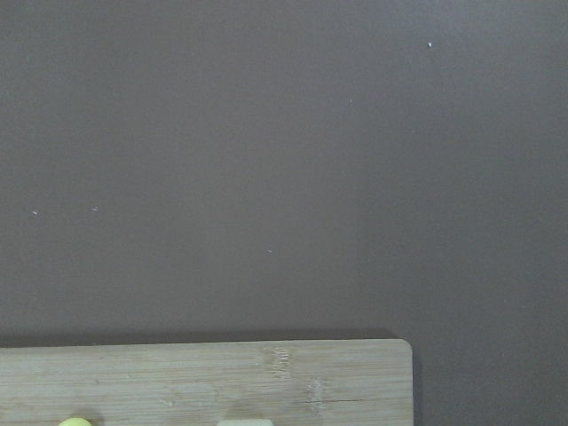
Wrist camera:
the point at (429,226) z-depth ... 28.8 cm
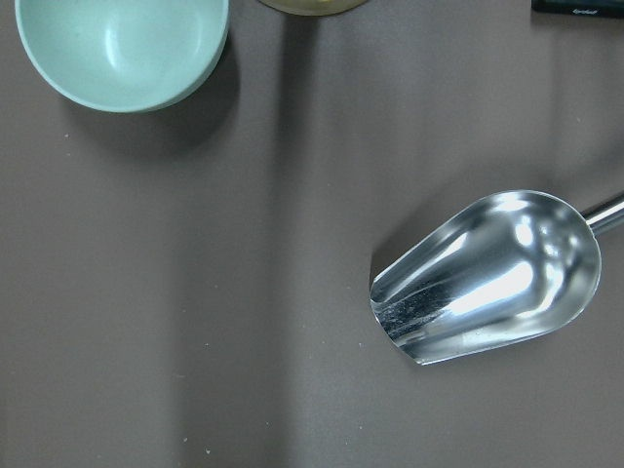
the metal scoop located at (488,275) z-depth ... 30.4 cm
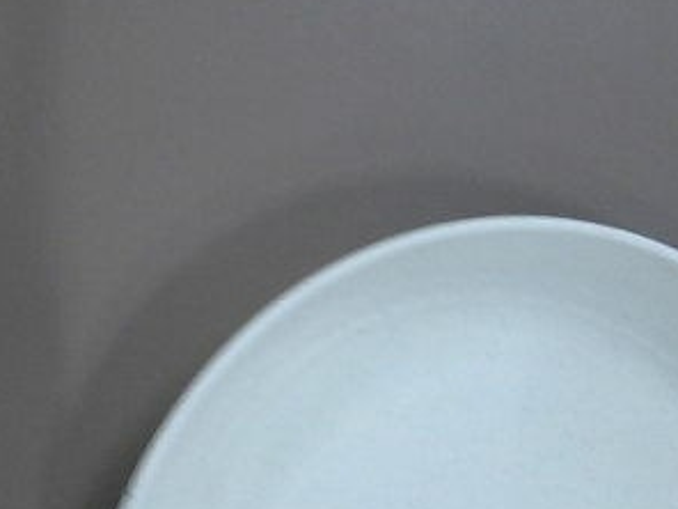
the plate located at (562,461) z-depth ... 28.0 cm
